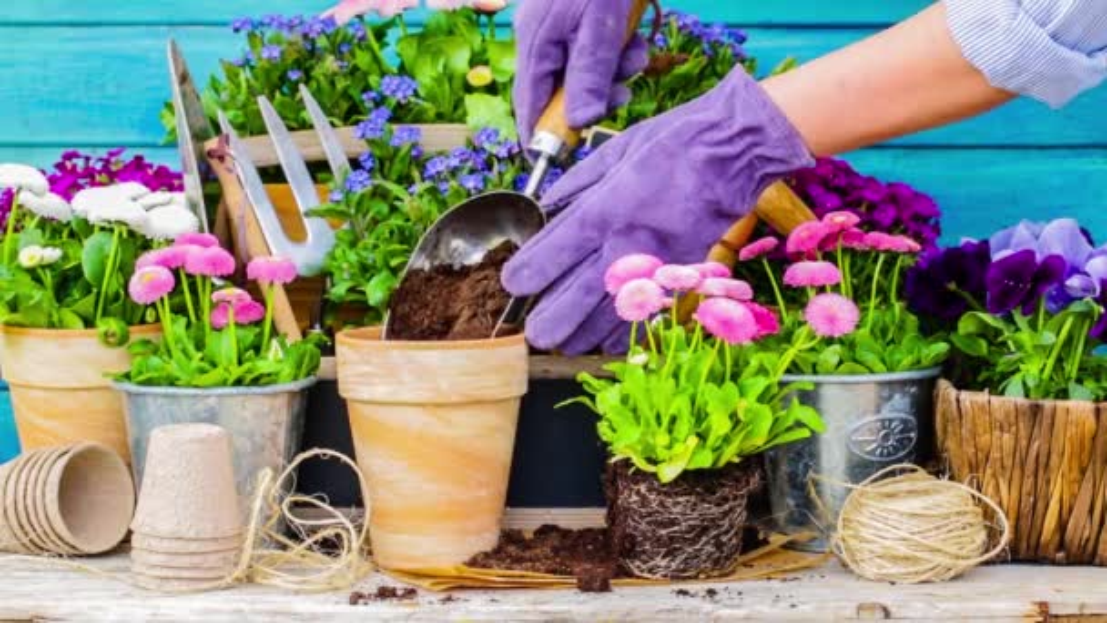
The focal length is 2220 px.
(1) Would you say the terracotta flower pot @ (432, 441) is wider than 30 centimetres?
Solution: Nope.
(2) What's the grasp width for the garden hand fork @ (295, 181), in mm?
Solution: Around 70 millimetres.
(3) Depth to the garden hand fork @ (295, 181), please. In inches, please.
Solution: Around 58.4 inches.
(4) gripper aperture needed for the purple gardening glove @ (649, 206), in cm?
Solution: Around 8.9 centimetres.
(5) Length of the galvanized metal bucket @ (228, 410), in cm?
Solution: Around 10.6 centimetres.
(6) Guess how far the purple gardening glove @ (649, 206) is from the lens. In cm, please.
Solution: Around 133.6 centimetres.
